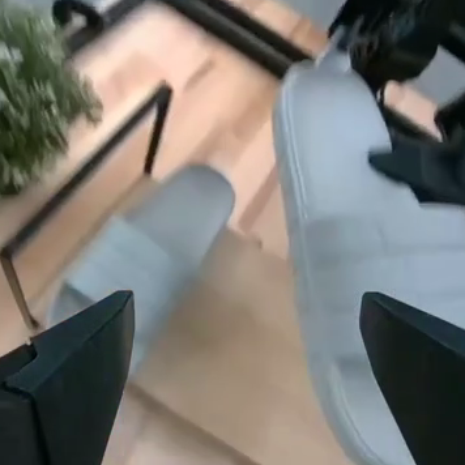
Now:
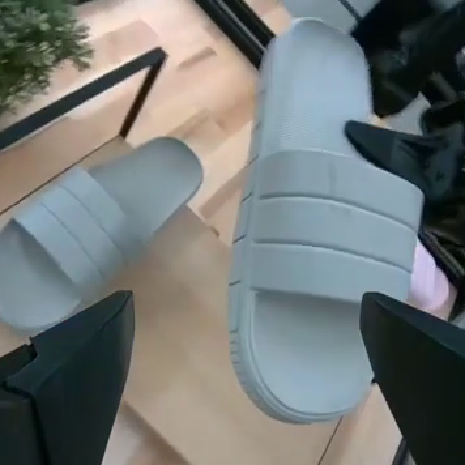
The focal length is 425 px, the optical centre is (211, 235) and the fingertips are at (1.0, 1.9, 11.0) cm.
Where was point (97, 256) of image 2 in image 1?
[151, 302]
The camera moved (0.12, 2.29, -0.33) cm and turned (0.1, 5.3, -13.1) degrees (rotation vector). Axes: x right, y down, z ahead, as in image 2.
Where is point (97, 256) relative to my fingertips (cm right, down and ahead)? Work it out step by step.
In image 1: (151, 302)
Lens distortion: small
Corrected for the turn = (151, 302) rotated by (-0.1, -5.3, 13.1) degrees = (96, 284)
Disparity in y = 284 - 256 = 28 px
Pixels from centre = 284 - 235 = 49 px
Depth = (focal length × move down - pixels from centre × move ahead) / disparity = (425 × 2.29 - 49 × (-0.33)) / 28 = (973.25 - (-16.17)) / 28 = 989.42 / 28 = 35.3 cm
Right of the camera = (x - centre x) × depth / focal length = (97 - 211) × 35.3 / 425 = -9.5 cm
Down from the camera = (y - centre y) × depth / focal length = (256 - 235) × 35.3 / 425 = 1.7 cm
From the fingertips = (right, down, depth) - fingertips = (-9.5, 1.7, 35.3) - (1.0, 1.9, 11.0) = (-10.5, -0.2, 24.3) cm
Between the fingers? no
